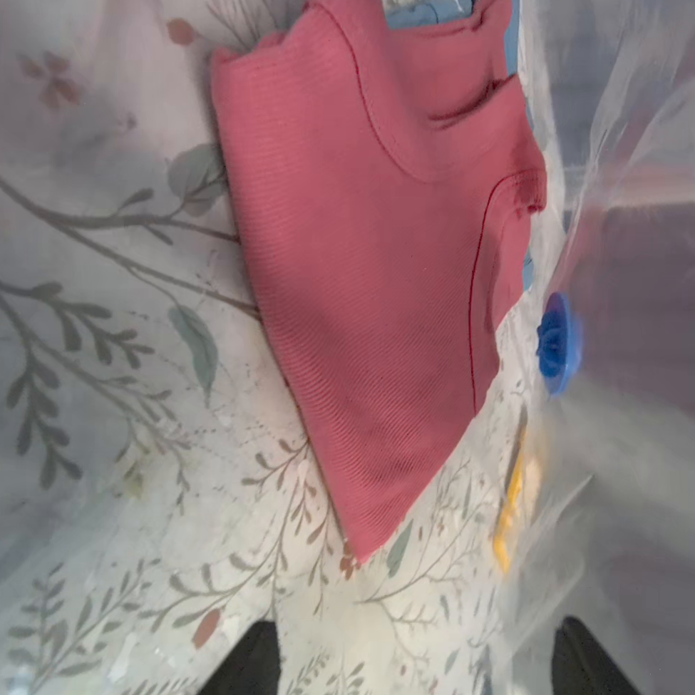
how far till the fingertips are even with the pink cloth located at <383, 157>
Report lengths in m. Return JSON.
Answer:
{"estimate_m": 0.120}
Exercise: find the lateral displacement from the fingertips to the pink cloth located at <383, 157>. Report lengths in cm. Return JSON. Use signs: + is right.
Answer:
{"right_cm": -1.1}
